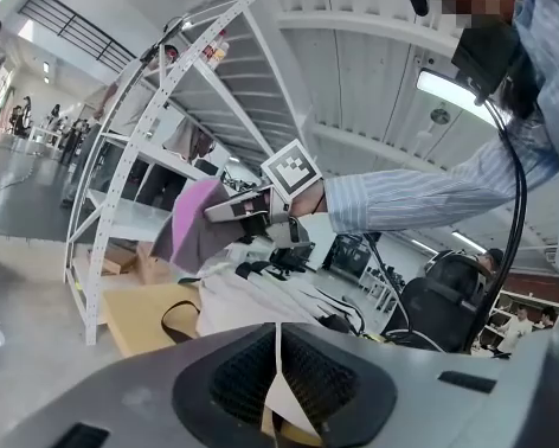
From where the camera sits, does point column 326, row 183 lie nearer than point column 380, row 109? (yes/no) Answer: yes
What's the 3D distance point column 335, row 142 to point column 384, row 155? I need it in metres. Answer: 1.05 m
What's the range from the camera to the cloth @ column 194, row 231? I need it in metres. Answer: 0.28 m
